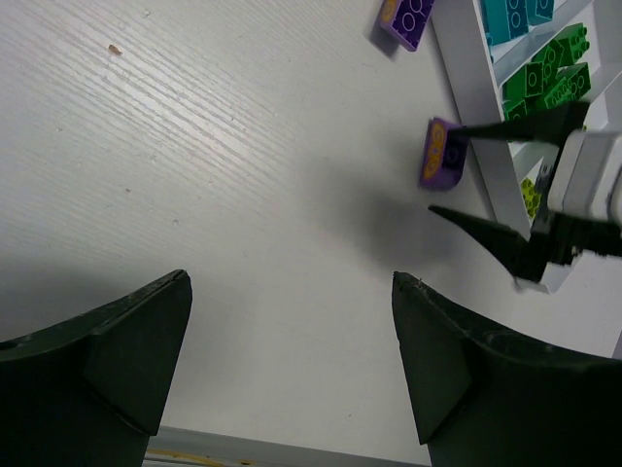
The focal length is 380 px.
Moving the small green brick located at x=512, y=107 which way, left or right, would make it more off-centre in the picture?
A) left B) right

B

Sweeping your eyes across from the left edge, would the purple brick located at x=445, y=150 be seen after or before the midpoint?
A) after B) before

A

